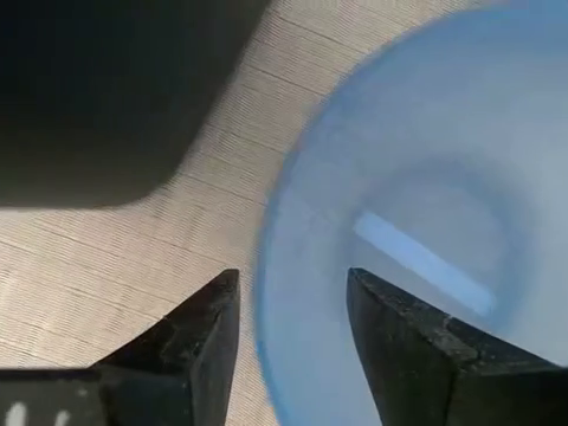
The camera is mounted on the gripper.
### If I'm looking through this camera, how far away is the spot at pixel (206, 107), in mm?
About 167 millimeters

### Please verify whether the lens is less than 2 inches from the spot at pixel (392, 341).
No

